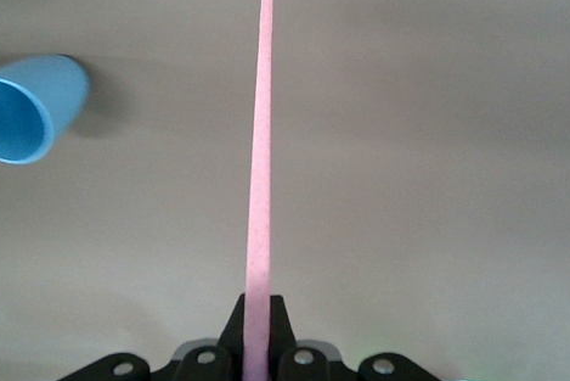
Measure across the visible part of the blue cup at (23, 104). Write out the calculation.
Real span ≈ 8.0 cm
Opposite edges: (8, 65), (43, 154)
Span in pixels = √((43 − 8)² + (154 − 65)²) = 96 px
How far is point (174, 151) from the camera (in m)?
0.51
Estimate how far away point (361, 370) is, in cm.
11.1
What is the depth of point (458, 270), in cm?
57.9
